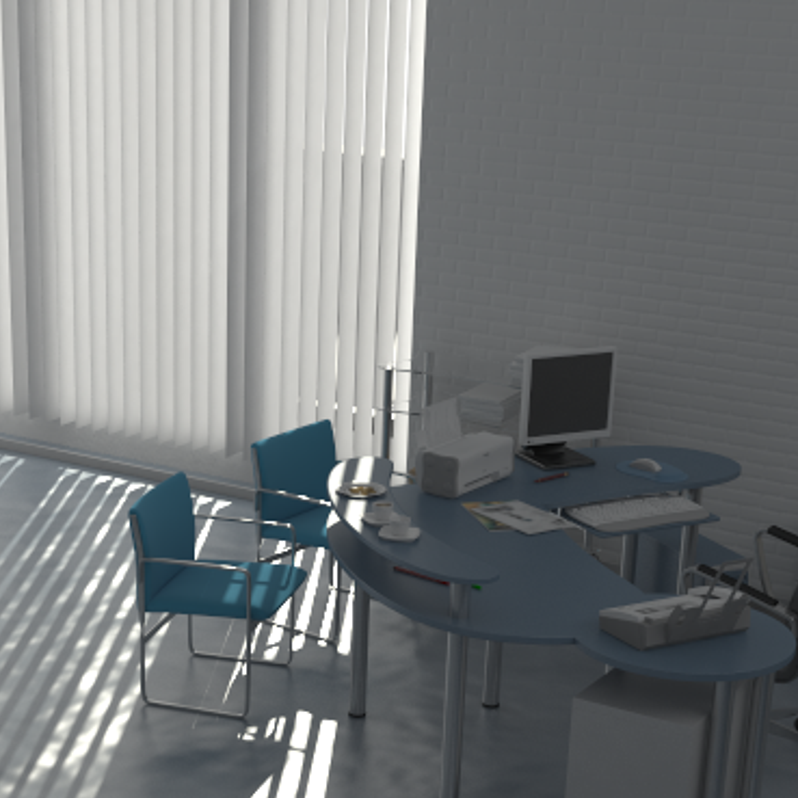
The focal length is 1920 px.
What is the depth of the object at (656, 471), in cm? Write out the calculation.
Opposite edges: (623, 461), (685, 478)
Actual size ≈ 23.2 cm
Apparent size = √((685 − 623)² + (478 − 461)²) = 64 px
Depth = focal length × actual size / apparent size = 1920 × 23.2 / 64 = 696.0 cm
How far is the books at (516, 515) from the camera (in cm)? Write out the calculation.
Opposite edges: (473, 504), (571, 528)
Actual size ≈ 33.2 cm
Apparent size = √((571 − 473)² + (528 − 504)²) = 101 px
Depth = focal length × actual size / apparent size = 1920 × 33.2 / 101 = 631.1 cm
